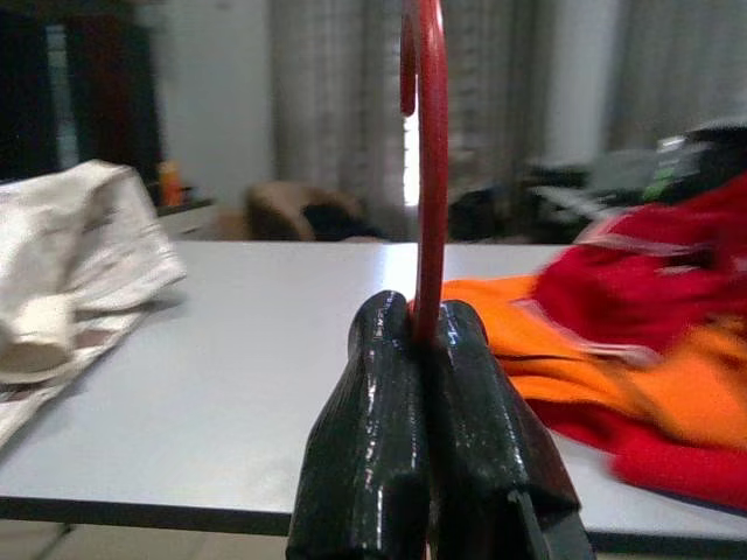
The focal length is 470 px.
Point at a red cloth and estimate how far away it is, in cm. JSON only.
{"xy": [649, 461], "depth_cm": 24.0}
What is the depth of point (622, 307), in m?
0.314
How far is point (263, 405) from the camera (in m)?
0.341
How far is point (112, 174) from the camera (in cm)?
52.5
